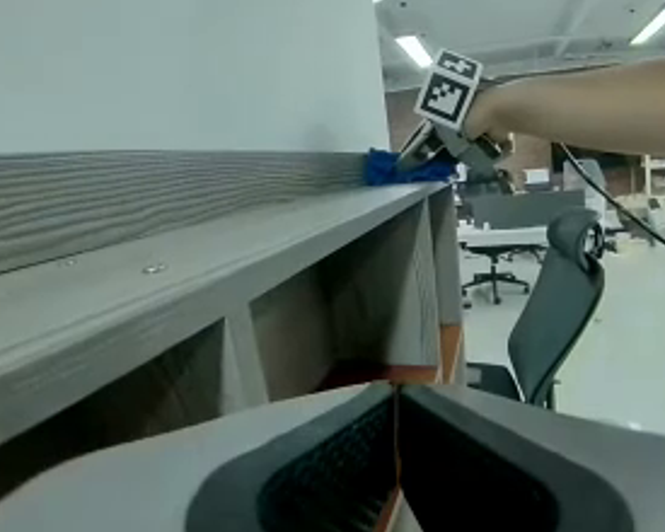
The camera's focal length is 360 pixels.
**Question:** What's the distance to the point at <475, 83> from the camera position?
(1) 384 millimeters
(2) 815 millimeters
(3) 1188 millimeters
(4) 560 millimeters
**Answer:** 1

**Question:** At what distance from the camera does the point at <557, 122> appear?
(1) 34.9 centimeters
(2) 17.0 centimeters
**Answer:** 1

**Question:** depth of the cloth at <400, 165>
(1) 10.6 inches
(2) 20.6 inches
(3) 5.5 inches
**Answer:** 2

